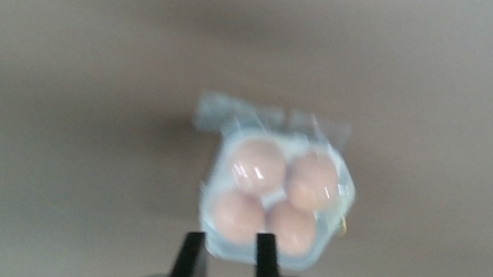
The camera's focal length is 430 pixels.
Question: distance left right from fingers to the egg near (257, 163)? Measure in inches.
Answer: right: 0.4 inches

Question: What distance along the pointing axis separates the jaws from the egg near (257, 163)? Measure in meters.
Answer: 0.155 meters

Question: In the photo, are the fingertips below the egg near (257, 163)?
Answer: yes

